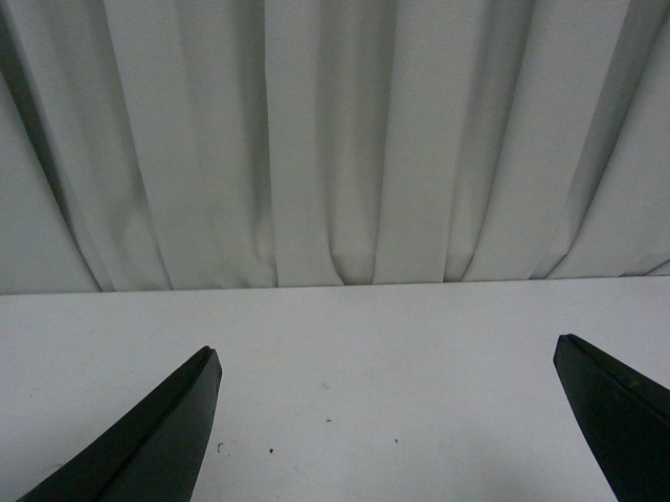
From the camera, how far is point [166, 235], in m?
0.508 meters.
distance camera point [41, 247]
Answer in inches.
20.4 inches.
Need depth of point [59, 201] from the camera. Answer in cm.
49.3 centimeters.
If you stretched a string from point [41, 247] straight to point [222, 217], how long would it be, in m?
0.237 meters.
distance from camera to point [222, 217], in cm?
49.9 centimeters.
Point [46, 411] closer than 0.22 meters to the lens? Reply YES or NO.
NO.
